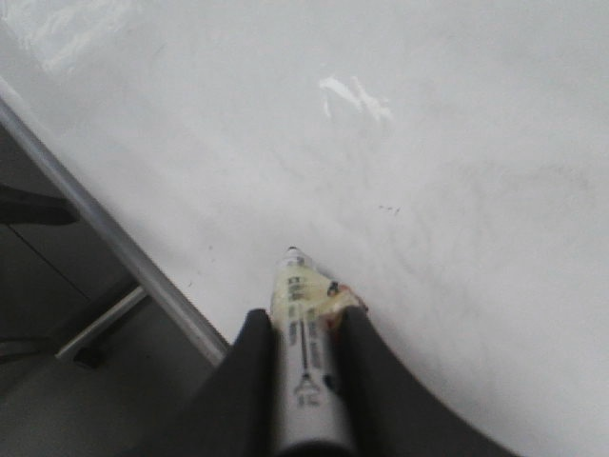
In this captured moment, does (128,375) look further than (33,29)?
Yes

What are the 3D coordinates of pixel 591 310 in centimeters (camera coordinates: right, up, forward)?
(10.2, -3.3, 16.9)

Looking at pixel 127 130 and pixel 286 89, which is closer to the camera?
pixel 286 89

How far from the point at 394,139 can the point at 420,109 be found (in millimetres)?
17

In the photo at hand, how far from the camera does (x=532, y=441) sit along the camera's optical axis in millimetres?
184

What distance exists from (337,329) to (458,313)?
0.11 meters

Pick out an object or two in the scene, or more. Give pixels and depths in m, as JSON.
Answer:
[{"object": "marker", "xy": [302, 324], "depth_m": 0.103}]

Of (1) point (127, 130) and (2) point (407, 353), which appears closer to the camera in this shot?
(2) point (407, 353)

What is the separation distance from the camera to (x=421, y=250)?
0.21 meters

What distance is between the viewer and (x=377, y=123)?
214mm

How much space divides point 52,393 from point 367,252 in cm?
140.3

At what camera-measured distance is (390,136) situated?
211mm

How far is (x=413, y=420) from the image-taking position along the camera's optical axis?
0.07 metres

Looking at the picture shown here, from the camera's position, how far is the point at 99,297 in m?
1.20

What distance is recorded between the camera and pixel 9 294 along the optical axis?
104.6cm

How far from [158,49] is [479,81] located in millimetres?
210

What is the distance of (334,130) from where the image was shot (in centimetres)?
22.8

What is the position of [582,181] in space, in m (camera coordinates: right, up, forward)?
(0.098, 0.013, 0.168)
